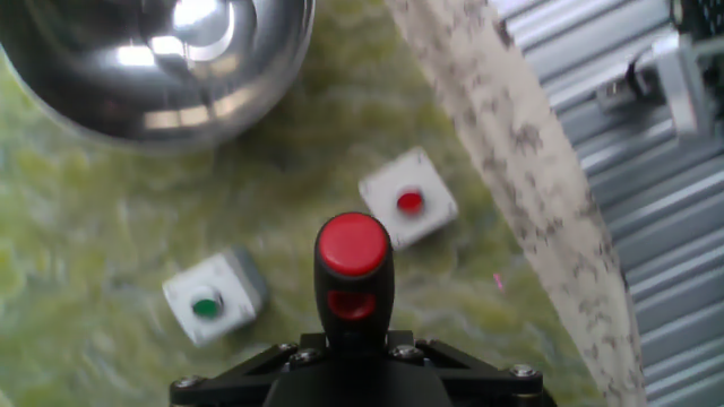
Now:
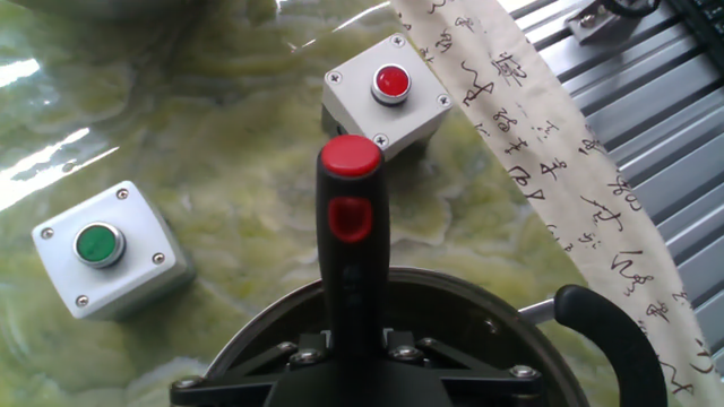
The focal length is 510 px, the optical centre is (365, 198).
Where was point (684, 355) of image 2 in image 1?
[620, 377]
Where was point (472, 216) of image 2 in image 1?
[474, 262]
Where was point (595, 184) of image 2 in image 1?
[582, 244]
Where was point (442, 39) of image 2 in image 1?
[469, 112]
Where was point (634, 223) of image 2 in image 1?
[605, 278]
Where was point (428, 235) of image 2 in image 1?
[438, 273]
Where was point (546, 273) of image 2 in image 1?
[527, 307]
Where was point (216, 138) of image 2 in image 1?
[281, 194]
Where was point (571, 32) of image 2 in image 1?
[596, 98]
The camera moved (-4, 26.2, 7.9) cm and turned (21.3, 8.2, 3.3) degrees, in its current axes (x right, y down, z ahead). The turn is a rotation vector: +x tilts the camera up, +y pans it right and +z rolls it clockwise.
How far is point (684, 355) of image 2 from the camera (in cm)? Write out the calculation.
Same point in image 1: (620, 377)
Lens distortion: small
With the camera's turn undone = (620, 377) rotated by (-21.3, -8.2, -3.3) degrees = (596, 595)
Disparity in y = 595 - 355 = 240 px
Pixels from centre = 595 - 198 = 397 px
Depth = (focal length × move down - pixels from centre × move ahead) / disparity = (510 × 26.2 - 397 × 7.9) / 240 = (13362 - 3136.3) / 240 = 10225.7 / 240 = 42.6 cm
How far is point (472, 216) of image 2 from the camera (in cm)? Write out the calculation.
Same point in image 1: (474, 262)
Lens distortion: small
With the camera's turn undone = (474, 262) rotated by (-21.3, -8.2, -3.3) degrees = (417, 465)
Disparity in y = 465 - 216 = 249 px
Pixels from centre = 465 - 198 = 267 px
Depth = (focal length × move down - pixels from centre × move ahead) / disparity = (510 × 26.2 - 267 × 7.9) / 249 = (13362 - 2109.3) / 249 = 11252.7 / 249 = 45.2 cm
